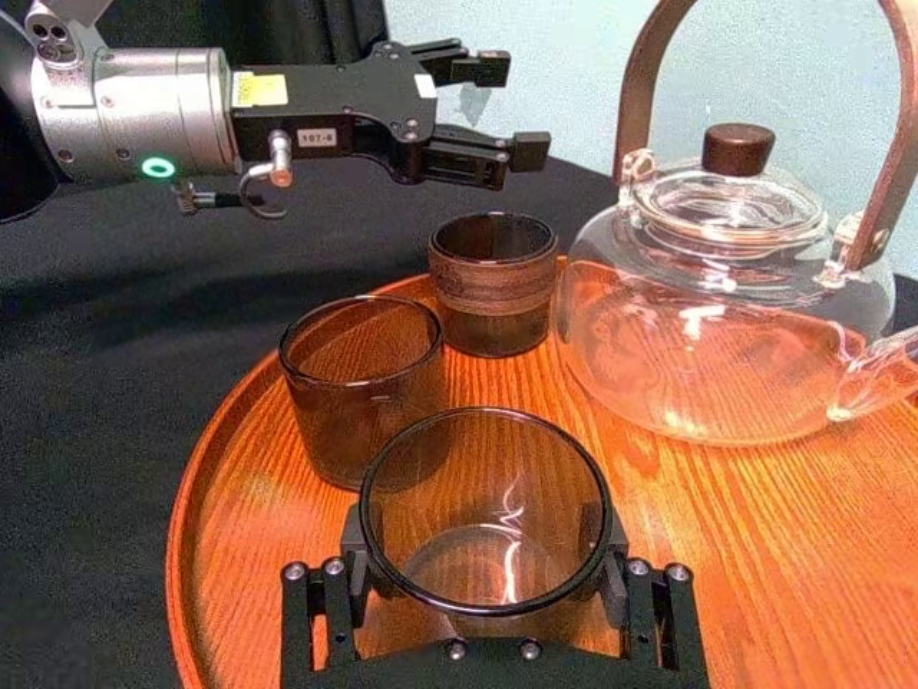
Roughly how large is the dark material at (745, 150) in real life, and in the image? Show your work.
Real size ~ 2.5 cm
Endpoints: (705, 145), (768, 154)
Apparent size = sqrt((768 - 705)**2 + (154 - 145)**2) = 64 px
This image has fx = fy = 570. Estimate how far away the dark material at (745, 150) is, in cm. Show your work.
Depth = focal length * real size / apparent size = 570 * 2.5 / 64 = 22.3 cm
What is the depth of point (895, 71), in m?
0.35
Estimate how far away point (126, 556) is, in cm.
22.4
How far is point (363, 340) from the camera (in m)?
0.27
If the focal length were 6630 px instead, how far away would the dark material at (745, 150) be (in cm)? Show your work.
Depth = focal length * real size / apparent size = 6630 * 2.5 / 64 = 259.0 cm
